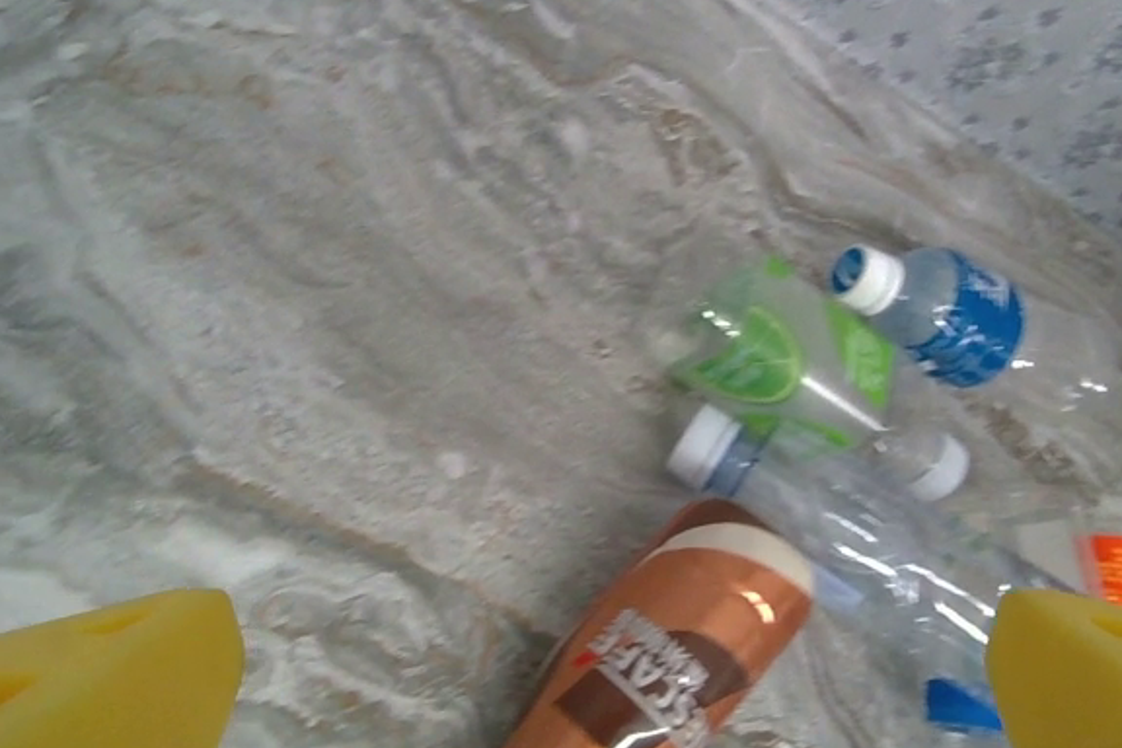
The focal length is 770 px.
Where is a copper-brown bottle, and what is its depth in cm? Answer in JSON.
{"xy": [661, 655], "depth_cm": 23.4}
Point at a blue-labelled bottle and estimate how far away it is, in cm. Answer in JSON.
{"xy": [951, 316], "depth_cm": 36.1}
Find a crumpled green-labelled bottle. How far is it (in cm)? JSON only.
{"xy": [780, 355], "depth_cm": 30.1}
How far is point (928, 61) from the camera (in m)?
0.514
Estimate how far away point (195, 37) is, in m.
0.297
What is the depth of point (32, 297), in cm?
24.1
